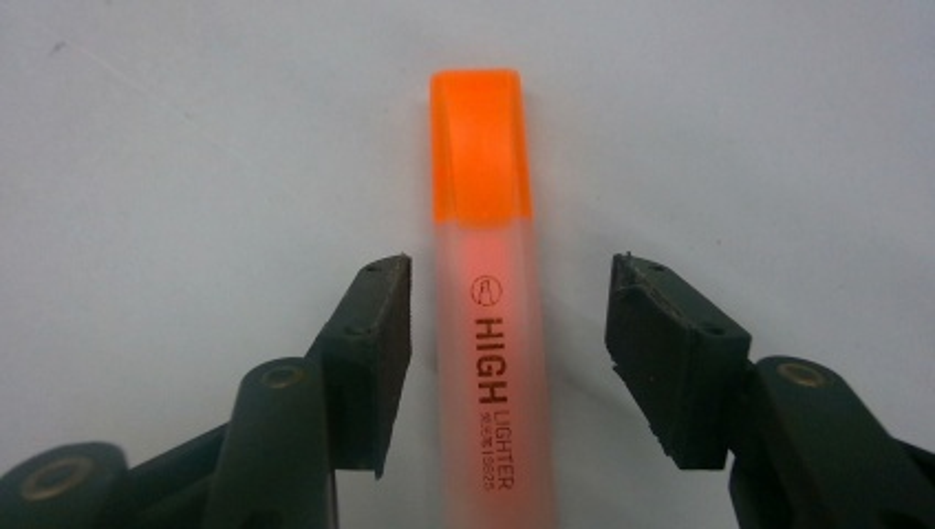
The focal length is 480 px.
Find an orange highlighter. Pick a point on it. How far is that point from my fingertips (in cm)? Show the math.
Where the fingertips would meet: at (504, 291), depth ≈ 11.2 cm
Orange highlighter: at (492, 360), depth ≈ 10.6 cm
Forward = object depth - fingertip depth = 10.6 - 11.2 = -0.6 cm
Right of the fingertips ≈ -0.3 cm
Down from the fingertips ≈ 1.5 cm
Total distance = √(forward² + right² + down²) = √((-0.6)² + (-0.3)² + 1.5²) = 1.6 cm
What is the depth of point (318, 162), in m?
0.150
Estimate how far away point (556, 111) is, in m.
0.158
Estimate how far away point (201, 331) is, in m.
0.141
